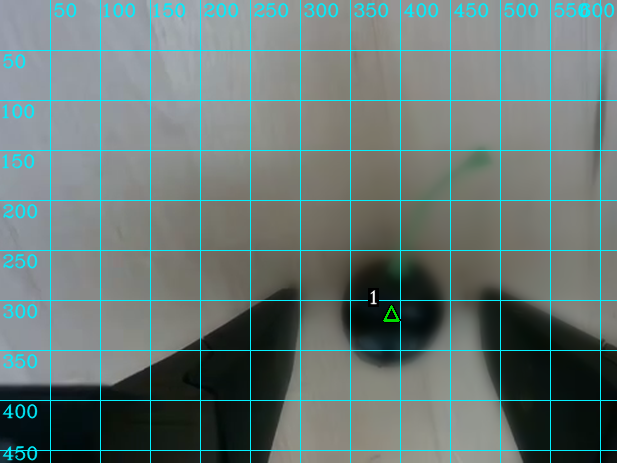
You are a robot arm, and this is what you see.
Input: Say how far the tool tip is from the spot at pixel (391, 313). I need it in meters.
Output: About 0.020 m
